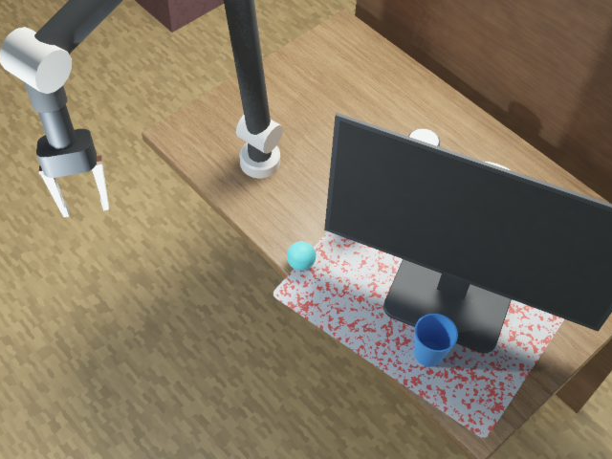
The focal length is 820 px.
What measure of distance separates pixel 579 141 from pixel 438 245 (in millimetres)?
518

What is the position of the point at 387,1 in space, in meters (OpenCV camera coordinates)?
(0.197, -0.552, 2.000)

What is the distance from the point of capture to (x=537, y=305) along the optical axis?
1.484 meters

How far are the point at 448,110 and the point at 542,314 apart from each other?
0.534m

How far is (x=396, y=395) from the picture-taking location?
2.400m

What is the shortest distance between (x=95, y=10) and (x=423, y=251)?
71.8cm

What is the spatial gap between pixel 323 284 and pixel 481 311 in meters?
0.303

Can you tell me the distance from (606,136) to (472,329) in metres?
0.513

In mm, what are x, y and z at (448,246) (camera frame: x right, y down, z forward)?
(250, 29, 1454)

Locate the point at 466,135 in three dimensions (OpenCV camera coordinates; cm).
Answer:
(35.3, -20.8, 183.2)

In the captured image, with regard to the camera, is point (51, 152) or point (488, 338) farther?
point (488, 338)

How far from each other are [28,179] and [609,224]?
82.67 inches

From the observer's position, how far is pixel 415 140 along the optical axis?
1285 mm

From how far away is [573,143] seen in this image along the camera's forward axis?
179.8cm

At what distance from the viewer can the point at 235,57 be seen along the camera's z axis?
1458mm

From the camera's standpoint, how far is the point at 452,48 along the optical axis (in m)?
1.918

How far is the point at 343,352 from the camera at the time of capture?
247.2 centimetres

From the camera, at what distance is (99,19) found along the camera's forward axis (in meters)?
1.120

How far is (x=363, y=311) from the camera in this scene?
5.159 feet
